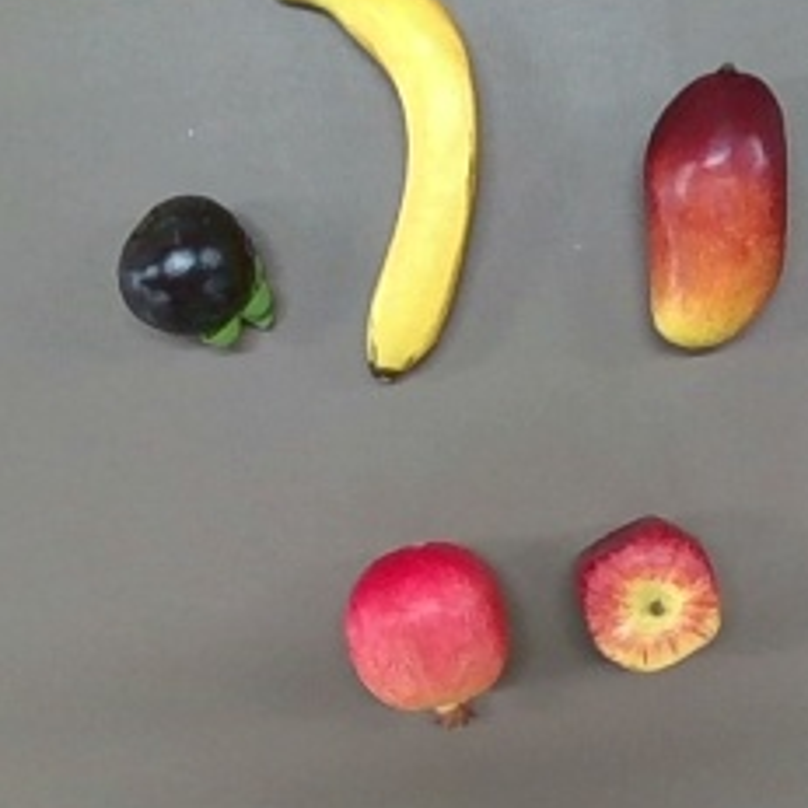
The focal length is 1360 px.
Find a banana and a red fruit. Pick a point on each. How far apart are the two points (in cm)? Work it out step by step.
Banana: at (376, 1), depth ≈ 59.7 cm
Red fruit: at (431, 638), depth ≈ 60.5 cm
Gap in the image plane ≈ 28.3 cm
Depth gap = 60.5 − 59.7 = 0.8 cm
Total distance = √(gap in the image plane² + depth gap²) = √(28.3² + 0.8²) = 28.3 cm
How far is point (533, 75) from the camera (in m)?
0.626
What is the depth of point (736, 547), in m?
0.664
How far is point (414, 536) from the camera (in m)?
0.665
